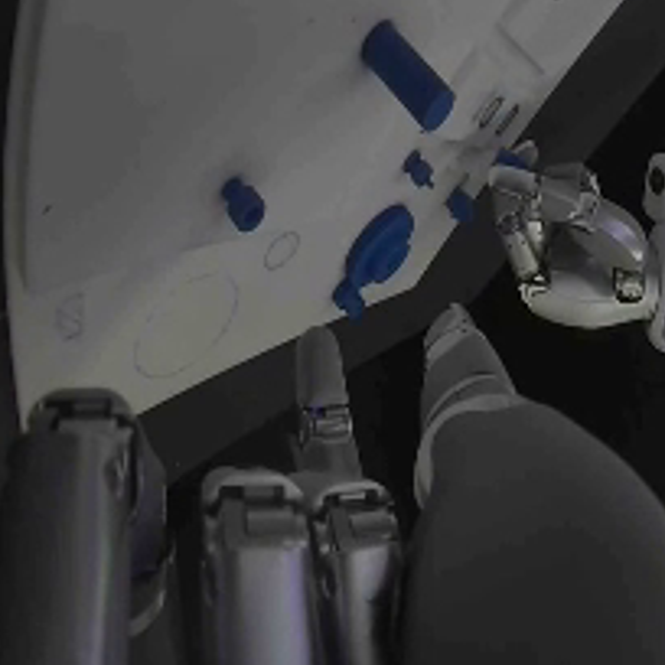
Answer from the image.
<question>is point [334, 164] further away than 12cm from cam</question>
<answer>yes</answer>
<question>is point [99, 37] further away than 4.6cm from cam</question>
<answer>yes</answer>
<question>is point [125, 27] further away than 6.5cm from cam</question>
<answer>yes</answer>
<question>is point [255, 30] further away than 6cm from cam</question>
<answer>yes</answer>
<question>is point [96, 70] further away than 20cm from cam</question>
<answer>no</answer>
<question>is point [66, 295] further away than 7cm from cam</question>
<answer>yes</answer>
